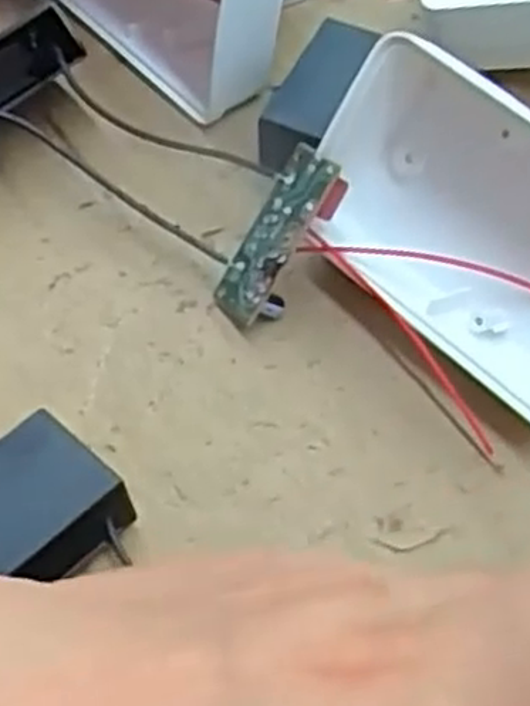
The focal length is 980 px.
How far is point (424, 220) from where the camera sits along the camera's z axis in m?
0.261

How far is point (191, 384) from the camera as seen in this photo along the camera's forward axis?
0.798 ft

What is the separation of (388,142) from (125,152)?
79mm

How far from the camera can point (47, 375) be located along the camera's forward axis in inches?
9.57

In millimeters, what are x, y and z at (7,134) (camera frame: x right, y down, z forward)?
(-74, -63, 287)

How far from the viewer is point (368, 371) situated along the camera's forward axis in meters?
0.246

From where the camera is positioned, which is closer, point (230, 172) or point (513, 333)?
point (513, 333)

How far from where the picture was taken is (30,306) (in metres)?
0.253

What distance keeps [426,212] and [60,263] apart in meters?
0.098

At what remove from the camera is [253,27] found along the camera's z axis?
275mm

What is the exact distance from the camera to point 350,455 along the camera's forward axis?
23.2cm

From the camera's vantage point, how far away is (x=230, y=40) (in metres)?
0.271

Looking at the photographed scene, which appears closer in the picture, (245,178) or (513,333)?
(513,333)

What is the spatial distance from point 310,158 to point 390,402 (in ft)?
0.209

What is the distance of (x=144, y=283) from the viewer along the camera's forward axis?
25.9 centimetres

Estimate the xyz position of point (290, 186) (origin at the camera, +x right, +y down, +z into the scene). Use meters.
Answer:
(0.006, -0.041, 0.244)

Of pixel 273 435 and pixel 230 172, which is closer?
pixel 273 435

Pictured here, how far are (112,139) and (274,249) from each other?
7.5 cm

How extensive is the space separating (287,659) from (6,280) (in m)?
0.153

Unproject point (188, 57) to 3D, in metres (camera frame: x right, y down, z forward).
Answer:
(-0.023, -0.091, 0.306)

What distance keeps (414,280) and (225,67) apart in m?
0.086
